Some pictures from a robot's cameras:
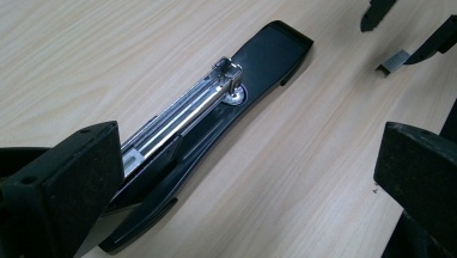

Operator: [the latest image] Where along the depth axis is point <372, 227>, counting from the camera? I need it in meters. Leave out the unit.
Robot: 0.180
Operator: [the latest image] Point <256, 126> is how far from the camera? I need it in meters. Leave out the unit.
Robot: 0.209
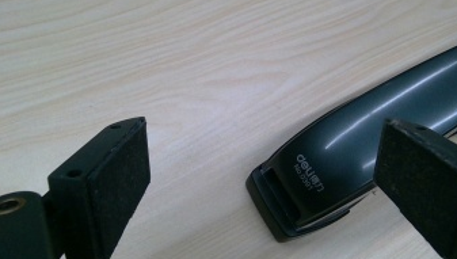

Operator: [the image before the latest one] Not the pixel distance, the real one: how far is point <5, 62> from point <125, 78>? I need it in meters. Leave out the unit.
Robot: 0.103
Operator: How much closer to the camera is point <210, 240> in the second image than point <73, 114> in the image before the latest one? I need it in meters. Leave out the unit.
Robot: 0.033
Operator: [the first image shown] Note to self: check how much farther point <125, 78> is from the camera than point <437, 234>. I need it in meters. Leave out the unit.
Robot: 0.153
